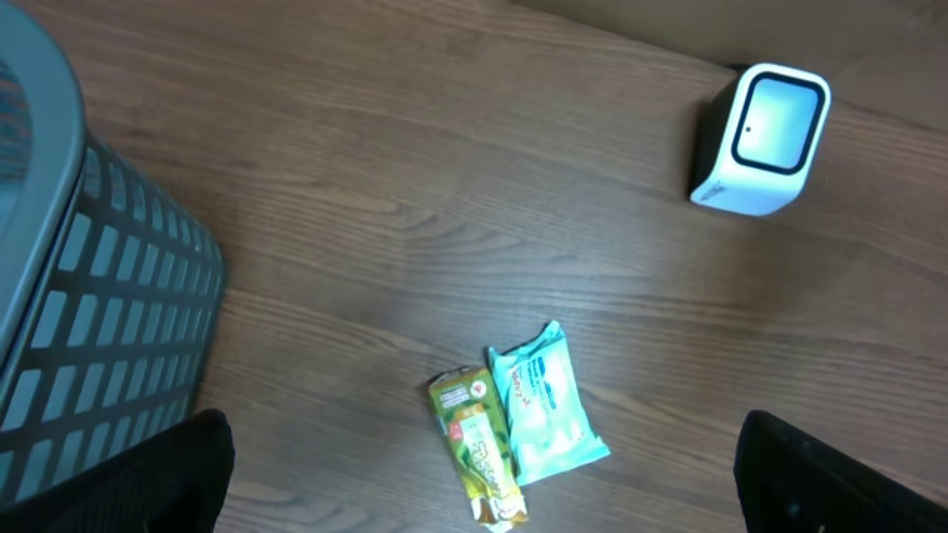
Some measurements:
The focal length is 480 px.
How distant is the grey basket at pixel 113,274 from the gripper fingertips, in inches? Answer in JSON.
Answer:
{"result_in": 9.9}
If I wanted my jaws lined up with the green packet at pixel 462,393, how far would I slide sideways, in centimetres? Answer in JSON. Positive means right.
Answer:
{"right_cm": -1.2}
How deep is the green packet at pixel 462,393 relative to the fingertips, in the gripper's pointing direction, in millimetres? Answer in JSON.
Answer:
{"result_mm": 254}
